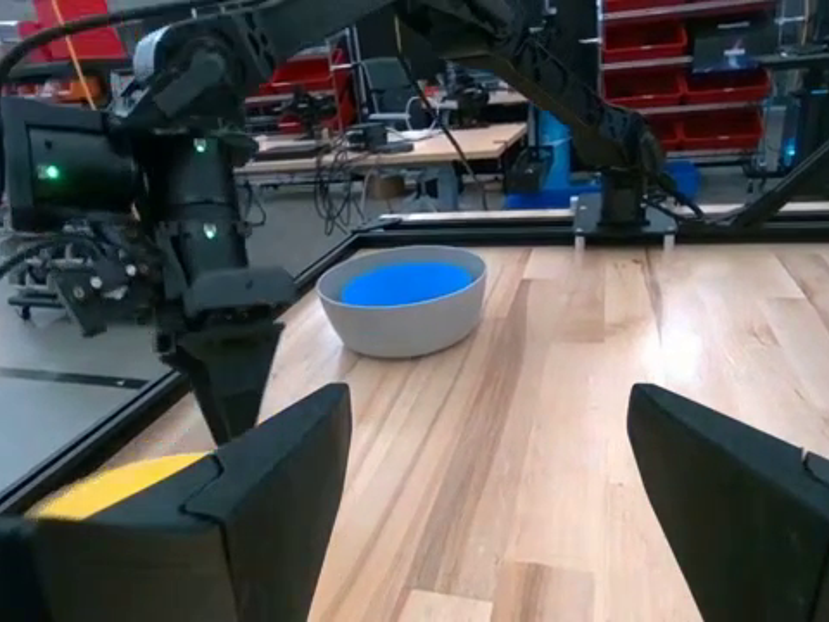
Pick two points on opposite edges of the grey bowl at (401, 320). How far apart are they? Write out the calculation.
Physical span ≈ 14.1 cm
Edges: (323, 310), (483, 295)
Span in the image = √((483 − 323)² + (310 − 295)²) = 161 px
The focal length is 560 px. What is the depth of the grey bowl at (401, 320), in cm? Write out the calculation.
Distance = focal length × physical span ÷ span in the image = 560 × 14.1 ÷ 161 = 49.0 cm
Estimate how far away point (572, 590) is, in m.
0.269
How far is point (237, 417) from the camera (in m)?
0.340
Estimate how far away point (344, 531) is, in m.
0.316
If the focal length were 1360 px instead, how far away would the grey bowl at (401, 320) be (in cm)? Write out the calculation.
Distance = focal length × physical span ÷ span in the image = 1360 × 14.1 ÷ 161 = 119.1 cm
